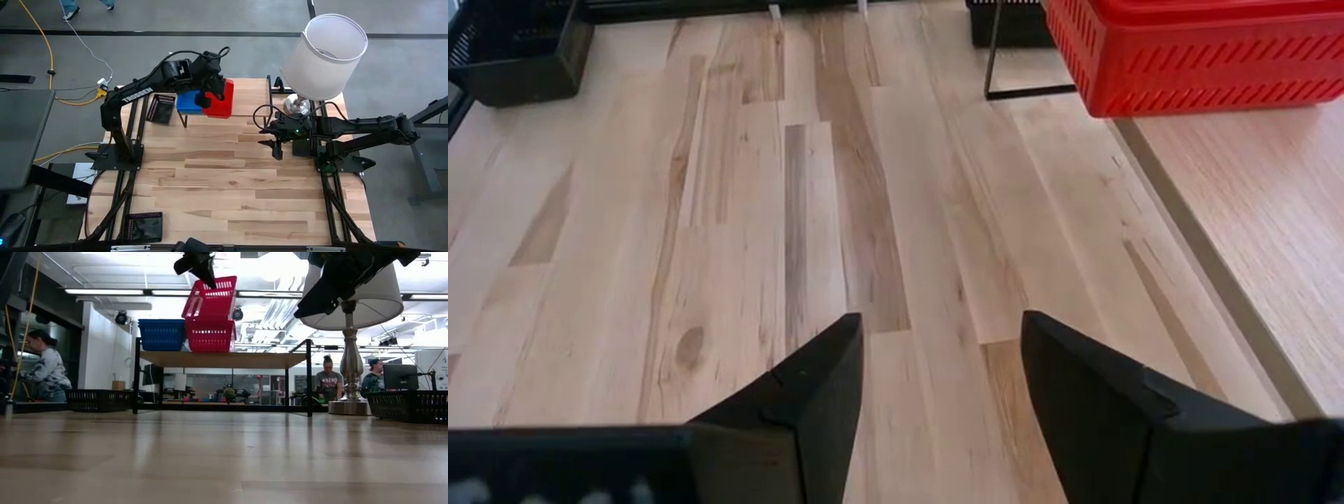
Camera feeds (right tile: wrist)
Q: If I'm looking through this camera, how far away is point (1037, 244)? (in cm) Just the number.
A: 36.7
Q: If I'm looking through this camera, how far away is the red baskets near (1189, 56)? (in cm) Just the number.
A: 19.5
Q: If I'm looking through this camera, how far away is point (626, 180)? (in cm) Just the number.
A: 41.2
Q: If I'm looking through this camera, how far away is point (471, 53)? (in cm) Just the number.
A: 47.3
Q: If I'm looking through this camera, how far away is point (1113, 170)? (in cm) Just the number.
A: 41.4
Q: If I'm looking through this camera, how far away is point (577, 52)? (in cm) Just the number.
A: 48.7
